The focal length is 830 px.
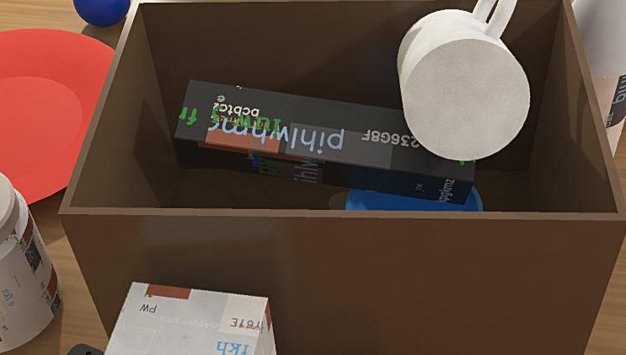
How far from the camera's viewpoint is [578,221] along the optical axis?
42.8 centimetres

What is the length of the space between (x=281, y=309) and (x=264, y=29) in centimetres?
20.6

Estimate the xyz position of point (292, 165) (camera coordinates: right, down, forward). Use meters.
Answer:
(-0.013, -0.008, 0.547)

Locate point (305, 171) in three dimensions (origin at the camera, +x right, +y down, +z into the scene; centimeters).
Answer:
(-0.5, -0.4, 55.2)

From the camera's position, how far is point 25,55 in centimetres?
80.6

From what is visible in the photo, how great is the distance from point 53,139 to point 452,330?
406 millimetres

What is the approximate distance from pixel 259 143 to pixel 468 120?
0.138m

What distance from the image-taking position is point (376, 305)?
49.3cm

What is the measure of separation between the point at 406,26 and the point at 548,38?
100 mm

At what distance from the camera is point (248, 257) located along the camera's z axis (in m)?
0.466

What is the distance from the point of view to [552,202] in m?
0.588

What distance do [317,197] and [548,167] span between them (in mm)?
183

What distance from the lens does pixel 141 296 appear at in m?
0.460

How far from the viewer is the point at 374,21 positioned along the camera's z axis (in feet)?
1.907

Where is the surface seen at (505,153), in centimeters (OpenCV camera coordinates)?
(15.4, -1.9, 66.8)

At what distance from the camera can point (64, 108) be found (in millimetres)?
760

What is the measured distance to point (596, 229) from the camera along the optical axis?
432 millimetres
